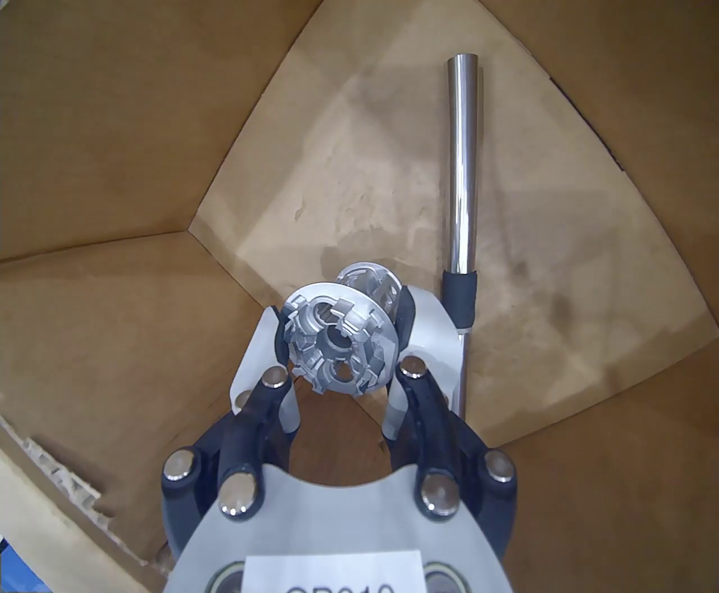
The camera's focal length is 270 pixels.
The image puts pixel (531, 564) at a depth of 133 mm.
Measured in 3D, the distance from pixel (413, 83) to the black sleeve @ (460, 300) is 125 mm.
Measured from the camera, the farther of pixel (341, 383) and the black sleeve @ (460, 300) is the black sleeve @ (460, 300).
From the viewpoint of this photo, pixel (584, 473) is 146 mm away.
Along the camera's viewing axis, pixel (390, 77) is 144 mm out.
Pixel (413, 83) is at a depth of 141 mm.
